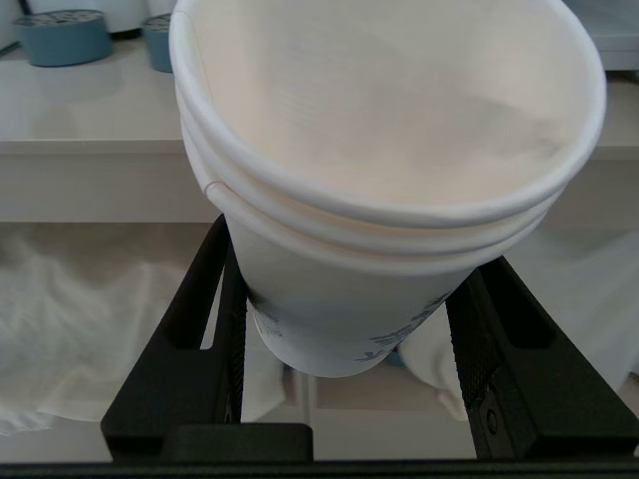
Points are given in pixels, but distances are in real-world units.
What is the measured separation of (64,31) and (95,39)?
0.041m

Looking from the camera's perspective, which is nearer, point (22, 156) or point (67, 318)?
point (22, 156)

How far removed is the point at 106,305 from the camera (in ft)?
2.312

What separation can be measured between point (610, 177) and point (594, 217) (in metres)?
0.051

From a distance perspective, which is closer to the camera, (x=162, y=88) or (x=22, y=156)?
(x=22, y=156)

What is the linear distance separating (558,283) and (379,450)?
0.436 m

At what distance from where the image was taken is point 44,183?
449 millimetres

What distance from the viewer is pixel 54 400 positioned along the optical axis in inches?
28.94

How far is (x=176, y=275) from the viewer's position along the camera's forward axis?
2.251 feet

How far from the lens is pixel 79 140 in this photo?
1.360 feet

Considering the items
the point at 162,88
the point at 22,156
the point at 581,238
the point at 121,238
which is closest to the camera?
the point at 22,156

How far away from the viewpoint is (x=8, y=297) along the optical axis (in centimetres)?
72.4

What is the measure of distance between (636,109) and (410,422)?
568mm

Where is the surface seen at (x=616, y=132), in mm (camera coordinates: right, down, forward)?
(288, -104, 424)

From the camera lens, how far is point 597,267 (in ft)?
2.113

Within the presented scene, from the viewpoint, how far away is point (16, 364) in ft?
2.509

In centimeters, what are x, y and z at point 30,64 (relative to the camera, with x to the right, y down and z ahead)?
(-40.9, -24.9, 60.0)
